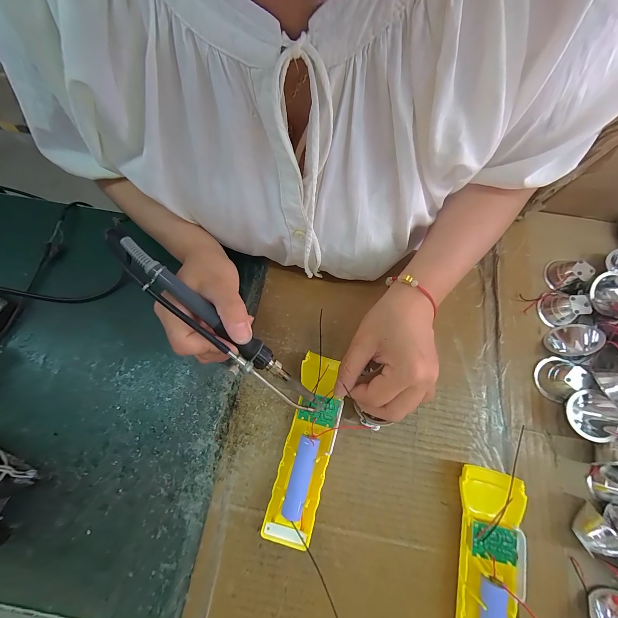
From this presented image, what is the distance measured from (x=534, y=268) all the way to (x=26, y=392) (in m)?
0.549

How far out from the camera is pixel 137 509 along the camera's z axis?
0.248 m

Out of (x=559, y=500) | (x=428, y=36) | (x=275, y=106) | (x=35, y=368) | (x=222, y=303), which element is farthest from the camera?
(x=35, y=368)

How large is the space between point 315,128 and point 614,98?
20.3 cm

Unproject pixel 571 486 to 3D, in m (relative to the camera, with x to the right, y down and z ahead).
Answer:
(0.237, 0.161, 0.249)

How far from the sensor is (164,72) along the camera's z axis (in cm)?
16.7

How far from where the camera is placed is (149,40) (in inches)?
6.09

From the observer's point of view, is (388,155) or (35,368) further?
(35,368)

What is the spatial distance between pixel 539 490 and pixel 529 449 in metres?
0.033

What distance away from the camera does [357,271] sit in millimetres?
286

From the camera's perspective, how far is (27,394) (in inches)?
10.78

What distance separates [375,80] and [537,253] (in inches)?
10.74

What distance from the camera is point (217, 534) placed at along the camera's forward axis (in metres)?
0.238

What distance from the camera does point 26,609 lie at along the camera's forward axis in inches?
8.53

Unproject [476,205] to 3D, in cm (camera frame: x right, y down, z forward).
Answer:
(14.9, -9.2, 24.5)

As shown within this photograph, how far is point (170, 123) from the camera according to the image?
19.0 centimetres

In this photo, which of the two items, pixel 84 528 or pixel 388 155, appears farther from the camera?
pixel 84 528

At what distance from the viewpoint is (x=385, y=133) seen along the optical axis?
0.181m

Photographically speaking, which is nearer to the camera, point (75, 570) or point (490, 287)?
point (75, 570)

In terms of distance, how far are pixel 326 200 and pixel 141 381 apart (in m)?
0.258

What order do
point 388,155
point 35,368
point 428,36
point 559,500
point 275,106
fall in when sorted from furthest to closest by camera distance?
1. point 35,368
2. point 559,500
3. point 388,155
4. point 275,106
5. point 428,36

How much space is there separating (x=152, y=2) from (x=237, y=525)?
0.366 m

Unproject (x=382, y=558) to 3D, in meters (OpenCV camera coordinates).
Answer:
(0.064, 0.217, 0.239)
